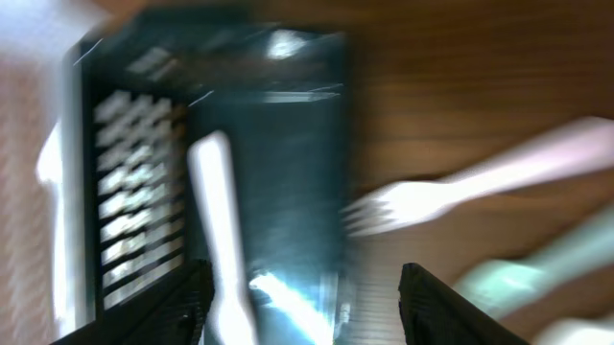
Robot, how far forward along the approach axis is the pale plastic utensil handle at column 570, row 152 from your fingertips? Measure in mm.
about 99 mm
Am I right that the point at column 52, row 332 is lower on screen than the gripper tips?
yes
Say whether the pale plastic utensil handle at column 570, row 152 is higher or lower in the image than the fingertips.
higher
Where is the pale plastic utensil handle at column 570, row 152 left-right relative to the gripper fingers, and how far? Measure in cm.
15.6 cm right
